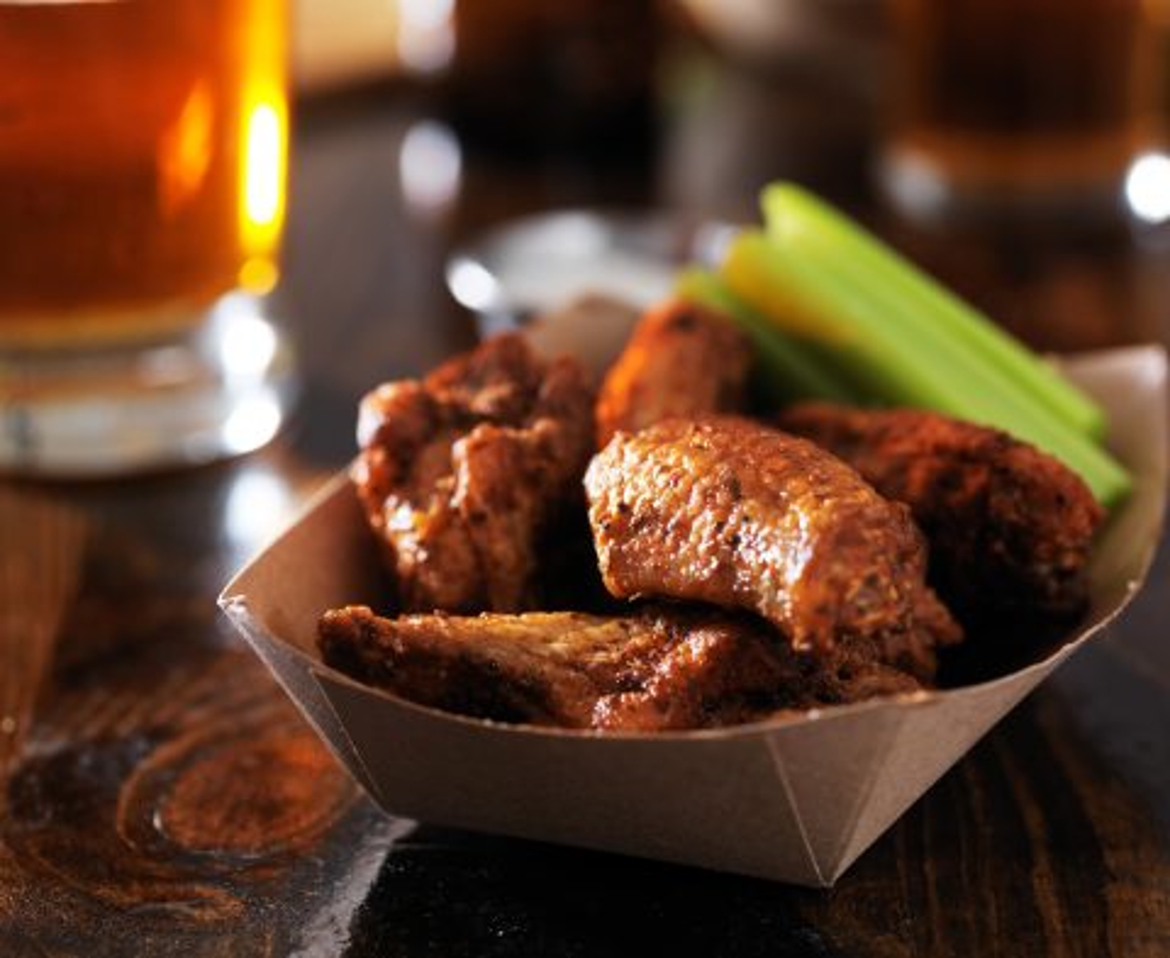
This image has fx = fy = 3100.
the brown cardboard basket near (673, 776) to the celery stick near (893, 354) straight line: 16 cm
pixel (995, 539) camera range: 50 cm
the celery stick near (893, 354) camera range: 57 cm
farther from camera (pixel (464, 327) vs pixel (732, 617)): pixel (464, 327)
pixel (464, 327) → pixel (732, 617) length: 32 cm
pixel (1007, 496) depth estimate: 50 cm
distance from camera to the brown cardboard basket: 43 cm
